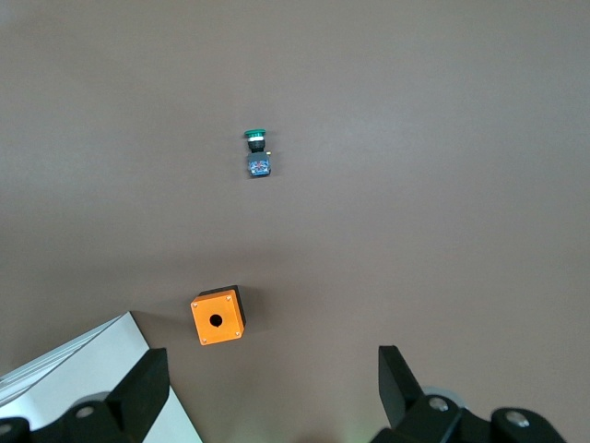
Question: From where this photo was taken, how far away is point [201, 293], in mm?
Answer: 656

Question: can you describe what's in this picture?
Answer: a black gripper is over a plain grey-beige surface with an orange box that has a dark round hole, a small green-topped part with a blue base, and a white angular object at the lower left.

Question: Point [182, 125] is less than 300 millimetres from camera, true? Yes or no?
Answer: No

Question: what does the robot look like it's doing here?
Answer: probably assembling a push button station

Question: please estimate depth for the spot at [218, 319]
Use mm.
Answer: 607

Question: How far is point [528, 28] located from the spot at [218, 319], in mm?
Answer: 723

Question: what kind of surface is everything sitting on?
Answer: a plain, smooth grey-beige surface

